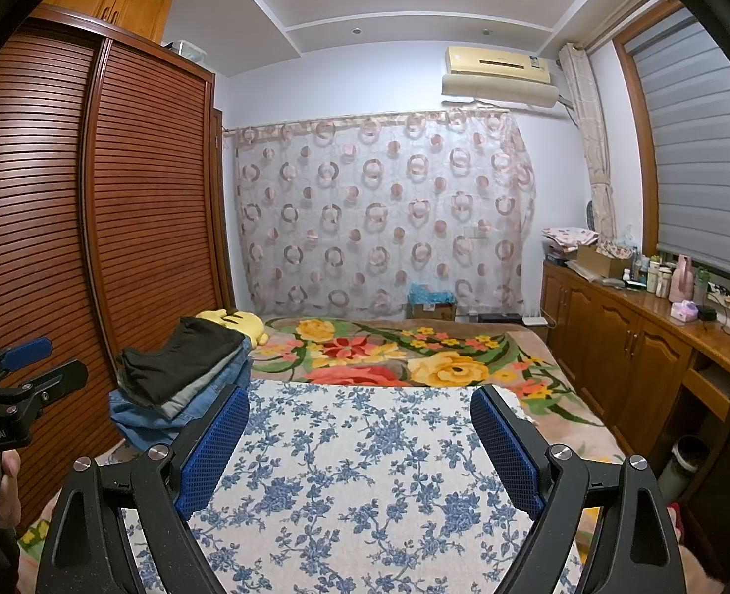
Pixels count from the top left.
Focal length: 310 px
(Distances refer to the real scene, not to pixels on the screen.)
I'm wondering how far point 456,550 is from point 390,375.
Approx. 85.7 centimetres
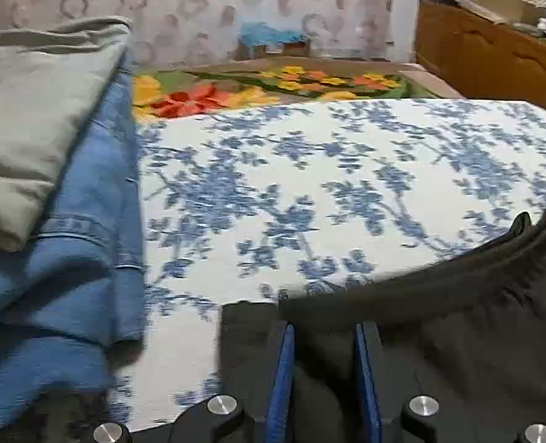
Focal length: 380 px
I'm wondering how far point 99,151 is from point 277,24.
Approx. 195.3 centimetres
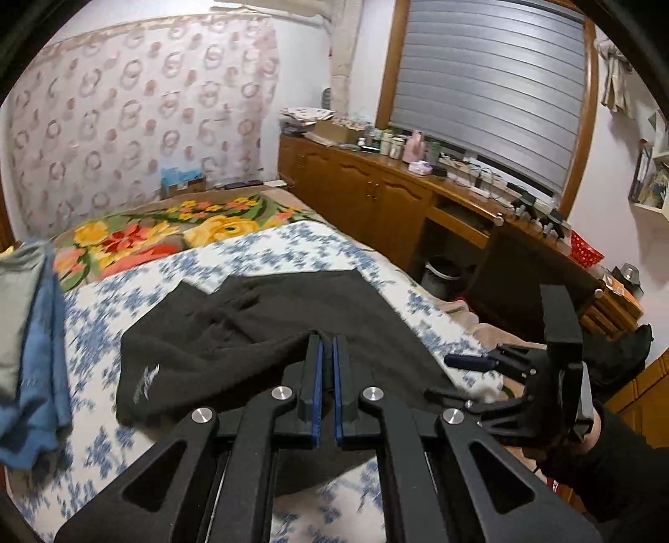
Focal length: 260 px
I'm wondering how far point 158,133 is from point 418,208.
Approx. 184.6 centimetres
